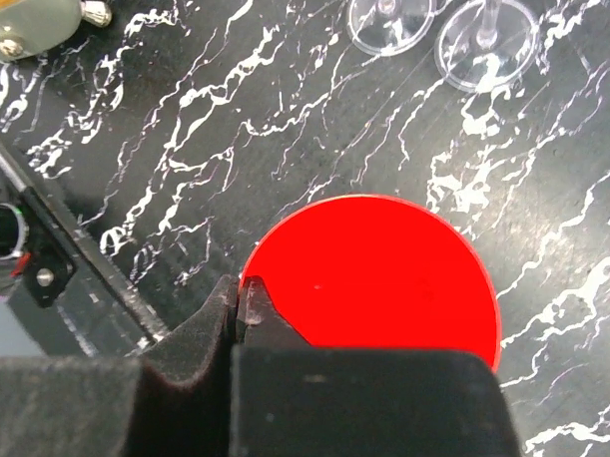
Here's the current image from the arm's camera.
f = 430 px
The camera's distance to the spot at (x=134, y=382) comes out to 33 millimeters.
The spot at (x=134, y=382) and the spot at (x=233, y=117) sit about 383 millimeters from each other.
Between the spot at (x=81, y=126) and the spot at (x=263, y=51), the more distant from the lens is the spot at (x=81, y=126).
